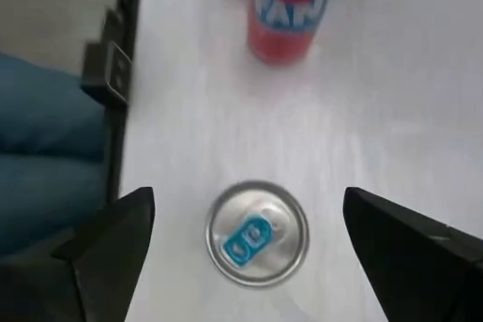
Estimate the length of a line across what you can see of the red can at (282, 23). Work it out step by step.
Actual span ≈ 5.9 cm
Opposite edges: (249, 23), (318, 23)
Apparent span = 318 − 249 = 69 px
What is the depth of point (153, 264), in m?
0.284
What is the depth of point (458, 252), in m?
0.065
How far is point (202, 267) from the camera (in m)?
0.281
